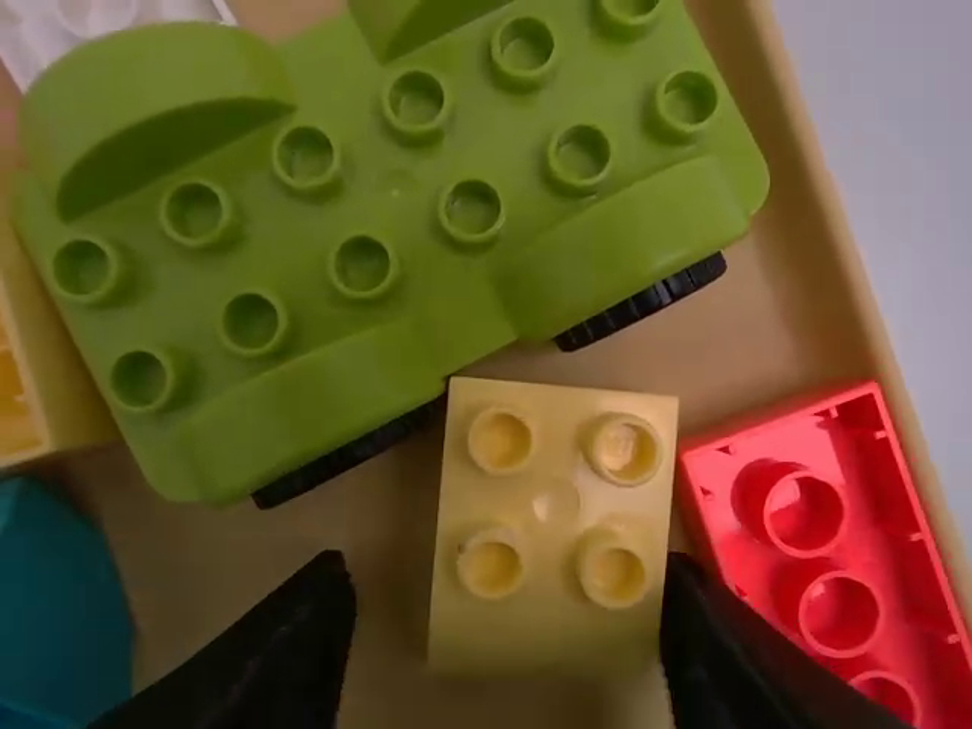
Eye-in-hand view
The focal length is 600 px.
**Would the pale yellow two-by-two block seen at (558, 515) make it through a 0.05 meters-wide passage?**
Yes.

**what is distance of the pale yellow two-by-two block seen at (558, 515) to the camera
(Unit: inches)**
Approximately 3.2 inches.

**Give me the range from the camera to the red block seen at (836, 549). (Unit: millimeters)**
Approximately 90 millimeters.

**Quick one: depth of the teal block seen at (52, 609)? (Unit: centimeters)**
Approximately 8.5 centimeters.

